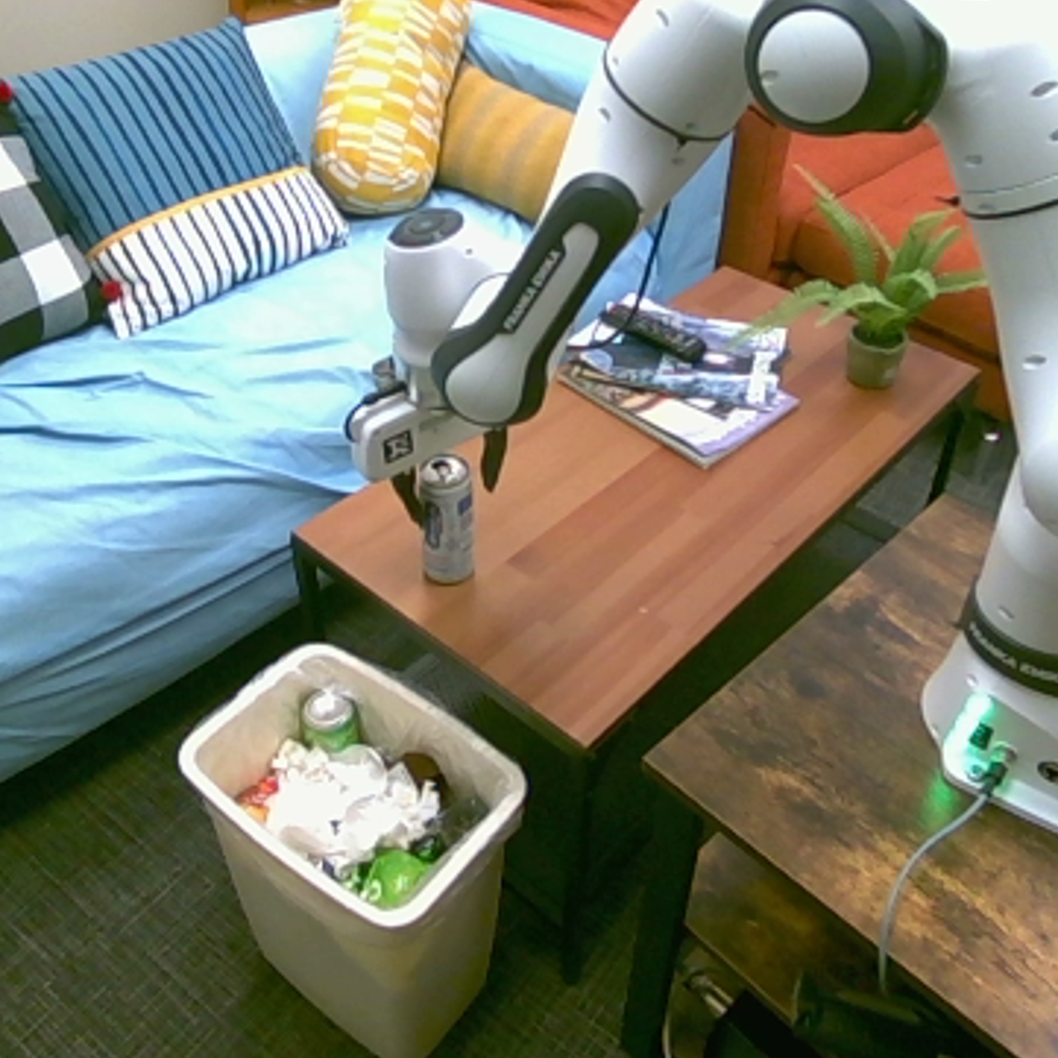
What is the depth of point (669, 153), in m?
0.852
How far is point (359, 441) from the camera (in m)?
1.108
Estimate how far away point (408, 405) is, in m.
1.106
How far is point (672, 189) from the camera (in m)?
0.876
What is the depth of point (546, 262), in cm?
88.6
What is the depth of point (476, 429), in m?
1.173
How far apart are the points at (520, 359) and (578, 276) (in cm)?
8.9
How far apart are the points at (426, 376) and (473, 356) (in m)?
0.143
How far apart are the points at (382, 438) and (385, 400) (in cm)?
3.6
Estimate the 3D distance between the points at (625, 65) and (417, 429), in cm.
43.7
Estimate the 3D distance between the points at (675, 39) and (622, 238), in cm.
14.8
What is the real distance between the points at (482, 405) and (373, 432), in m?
0.173
